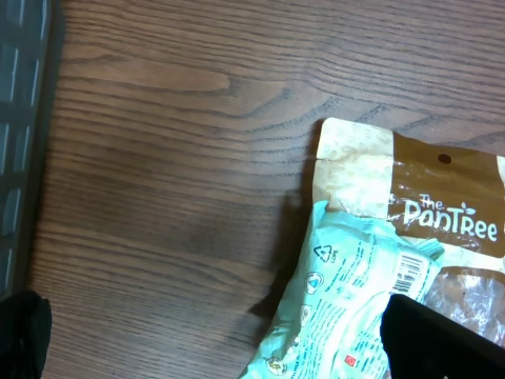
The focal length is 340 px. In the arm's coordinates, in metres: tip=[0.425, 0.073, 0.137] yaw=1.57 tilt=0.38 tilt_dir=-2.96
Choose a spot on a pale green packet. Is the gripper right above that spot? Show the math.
Pale green packet: pixel (360, 266)
Where the gripper would land: (220, 221)
Error right in the image ≈ 0.076 m
Error up in the image ≈ -0.013 m
Image right, in the arm's axes = (cos(yaw), sin(yaw)) = (cos(1.57), sin(1.57)) = (0.001, 1.000)
Image up, in the arm's axes = (-sin(yaw), cos(yaw)) = (-1.000, 0.001)
Move = error right × image right + error up × image up = 0.076 × (0.001, 1.000) + (-0.013) × (-1.000, 0.001) = (0.013, 0.076) m
Goal = tip + move = (0.425, 0.073) + (0.013, 0.076) = (0.438, 0.149) m
Distance to move = √(0.013² + 0.076²) = 0.077 m
Lined up (within 0.02 m)? 0.077 ≥ 0.02, so no
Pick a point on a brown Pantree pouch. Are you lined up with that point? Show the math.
Brown Pantree pouch: pixel (456, 195)
Where the gripper would land: (220, 221)
Error right in the image ≈ 0.136 m
Error up in the image ≈ 0.024 m
Image right, in the arm's axes = (cos(yaw), sin(yaw)) = (cos(1.57), sin(1.57)) = (0.001, 1.000)
Image up, in the arm's axes = (-sin(yaw), cos(yaw)) = (-1.000, 0.001)
Move = error right × image right + error up × image up = 0.136 × (0.001, 1.000) + 0.024 × (-1.000, 0.001) = (-0.024, 0.136) m
Goal = tip + move = (0.425, 0.073) + (-0.024, 0.136) = (0.401, 0.209) m
Distance to move = √((-0.024)² + 0.136²) = 0.138 m
Lined up (within 0.02 m)? 0.138 ≥ 0.02, so no
